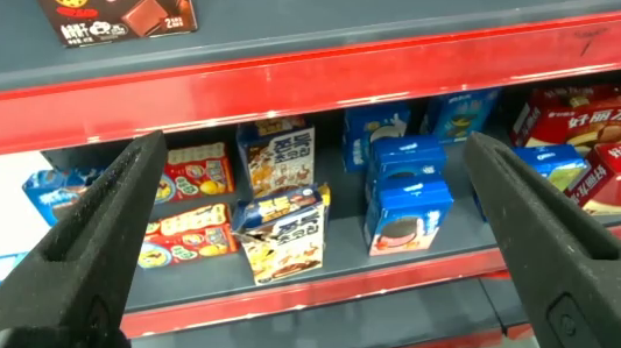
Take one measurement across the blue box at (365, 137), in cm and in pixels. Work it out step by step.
True span ≈ 9.7 cm
Endpoints: (343, 141), (404, 132)
Span in pixels = √((404 − 343)² + (141 − 132)²) = 62 px
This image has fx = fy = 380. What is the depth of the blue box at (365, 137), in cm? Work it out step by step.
Depth = focal length × true span ÷ span in pixels = 380 × 9.7 ÷ 62 = 59.5 cm
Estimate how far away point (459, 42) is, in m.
0.24
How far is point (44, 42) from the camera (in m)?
0.24
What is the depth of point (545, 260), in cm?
8.6
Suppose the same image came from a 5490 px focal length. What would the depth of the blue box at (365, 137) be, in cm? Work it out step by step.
Depth = focal length × true span ÷ span in pixels = 5490 × 9.7 ÷ 62 = 858.9 cm
